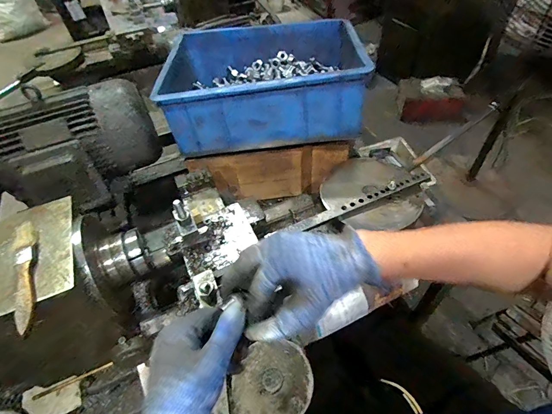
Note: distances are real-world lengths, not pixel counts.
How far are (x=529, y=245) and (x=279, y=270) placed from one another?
249mm

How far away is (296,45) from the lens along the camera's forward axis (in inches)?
30.58

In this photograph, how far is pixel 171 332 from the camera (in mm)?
271

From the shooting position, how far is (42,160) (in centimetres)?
58.9

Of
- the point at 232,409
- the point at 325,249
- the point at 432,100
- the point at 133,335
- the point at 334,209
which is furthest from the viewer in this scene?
the point at 432,100

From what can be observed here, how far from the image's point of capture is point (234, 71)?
78.3 centimetres

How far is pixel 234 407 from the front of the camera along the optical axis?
0.386m

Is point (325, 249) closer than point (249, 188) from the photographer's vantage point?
Yes

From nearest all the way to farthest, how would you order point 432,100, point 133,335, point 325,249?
point 325,249
point 133,335
point 432,100

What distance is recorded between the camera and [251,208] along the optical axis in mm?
613

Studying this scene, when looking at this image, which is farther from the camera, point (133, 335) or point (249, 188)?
point (249, 188)

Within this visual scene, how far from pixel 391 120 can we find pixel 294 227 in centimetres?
184.6

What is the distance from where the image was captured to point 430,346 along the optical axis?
68.3 cm

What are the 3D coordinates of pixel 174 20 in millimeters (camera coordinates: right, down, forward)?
(-373, -689, 1195)

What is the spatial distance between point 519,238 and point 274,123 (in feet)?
1.429

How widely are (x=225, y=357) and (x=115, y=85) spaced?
617mm

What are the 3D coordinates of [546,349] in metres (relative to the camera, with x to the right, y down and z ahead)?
(0.508, 0.269, 0.609)

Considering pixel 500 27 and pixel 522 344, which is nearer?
pixel 522 344

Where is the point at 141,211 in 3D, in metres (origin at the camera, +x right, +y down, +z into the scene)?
(-0.373, 0.011, 0.897)

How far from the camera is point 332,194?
626mm

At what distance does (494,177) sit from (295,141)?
1554 millimetres

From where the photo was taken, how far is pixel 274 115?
614mm

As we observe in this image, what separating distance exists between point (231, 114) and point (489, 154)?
1691mm
